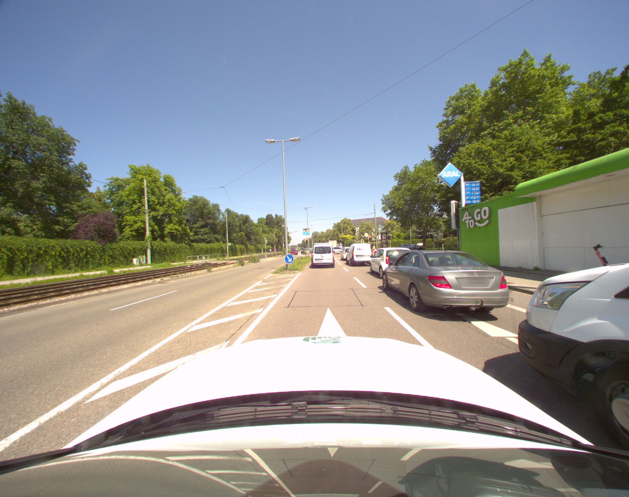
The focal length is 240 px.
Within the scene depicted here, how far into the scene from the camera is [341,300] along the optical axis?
6750 millimetres

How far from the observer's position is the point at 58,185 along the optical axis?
80.4ft

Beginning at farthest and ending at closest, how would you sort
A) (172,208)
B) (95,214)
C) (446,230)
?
(172,208) > (446,230) > (95,214)

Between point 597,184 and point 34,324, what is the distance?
56.4ft

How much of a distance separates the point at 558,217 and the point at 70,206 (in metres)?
37.0

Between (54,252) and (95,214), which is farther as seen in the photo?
(95,214)

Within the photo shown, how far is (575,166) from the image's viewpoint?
8.14m

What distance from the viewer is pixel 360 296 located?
23.6 ft

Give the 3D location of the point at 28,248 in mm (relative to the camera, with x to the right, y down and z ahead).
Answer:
(-21151, 68, 17149)

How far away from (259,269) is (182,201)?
2631cm

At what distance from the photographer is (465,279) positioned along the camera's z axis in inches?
188

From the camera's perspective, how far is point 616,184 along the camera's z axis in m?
7.83

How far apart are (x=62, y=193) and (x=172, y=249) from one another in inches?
508

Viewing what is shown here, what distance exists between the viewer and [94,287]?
1240 centimetres

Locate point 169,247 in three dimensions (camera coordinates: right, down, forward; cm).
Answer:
(-2126, 0, 3356)

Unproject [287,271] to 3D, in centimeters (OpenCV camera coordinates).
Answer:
(-194, 150, 1471)

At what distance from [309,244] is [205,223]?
27921mm

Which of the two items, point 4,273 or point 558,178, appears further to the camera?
point 4,273

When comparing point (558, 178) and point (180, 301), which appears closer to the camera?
point (180, 301)

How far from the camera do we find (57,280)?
574 inches

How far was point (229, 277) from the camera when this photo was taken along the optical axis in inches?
541

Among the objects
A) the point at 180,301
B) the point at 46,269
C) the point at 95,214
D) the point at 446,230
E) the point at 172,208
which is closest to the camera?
the point at 180,301

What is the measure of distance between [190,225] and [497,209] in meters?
61.4
